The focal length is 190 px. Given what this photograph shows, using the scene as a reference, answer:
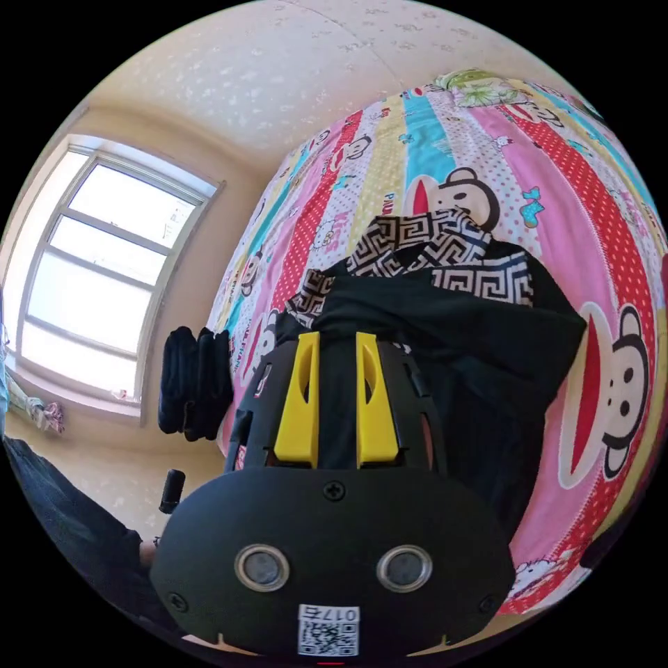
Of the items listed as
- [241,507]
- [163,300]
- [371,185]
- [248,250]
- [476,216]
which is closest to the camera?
[241,507]

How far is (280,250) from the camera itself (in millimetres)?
496

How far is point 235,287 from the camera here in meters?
0.670

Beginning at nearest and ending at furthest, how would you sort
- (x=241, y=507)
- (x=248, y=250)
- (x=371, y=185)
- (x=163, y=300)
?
(x=241, y=507)
(x=371, y=185)
(x=248, y=250)
(x=163, y=300)

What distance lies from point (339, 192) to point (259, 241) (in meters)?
0.368

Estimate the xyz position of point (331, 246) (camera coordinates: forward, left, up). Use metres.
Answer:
(0.358, 0.007, 0.189)

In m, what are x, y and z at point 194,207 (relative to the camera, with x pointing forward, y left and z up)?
(1.071, 1.112, 1.062)

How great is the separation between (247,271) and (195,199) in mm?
1236

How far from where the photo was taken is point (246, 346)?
506mm

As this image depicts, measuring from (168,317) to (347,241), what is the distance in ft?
4.160

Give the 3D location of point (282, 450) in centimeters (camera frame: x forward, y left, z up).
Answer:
(6.0, 1.8, -3.7)

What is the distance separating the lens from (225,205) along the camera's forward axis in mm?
1046

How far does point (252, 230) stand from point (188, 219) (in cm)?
90.6

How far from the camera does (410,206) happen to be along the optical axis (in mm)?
263

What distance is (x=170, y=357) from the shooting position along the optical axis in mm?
468

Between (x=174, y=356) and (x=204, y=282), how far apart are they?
83.5cm

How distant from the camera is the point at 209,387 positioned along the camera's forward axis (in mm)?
475

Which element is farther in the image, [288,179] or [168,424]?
[288,179]

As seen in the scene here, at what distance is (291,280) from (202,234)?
1147 mm

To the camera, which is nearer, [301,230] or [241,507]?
[241,507]

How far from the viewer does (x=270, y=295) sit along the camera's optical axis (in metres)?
0.478

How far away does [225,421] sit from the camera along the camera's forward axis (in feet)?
1.591

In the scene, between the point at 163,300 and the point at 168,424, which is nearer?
the point at 168,424
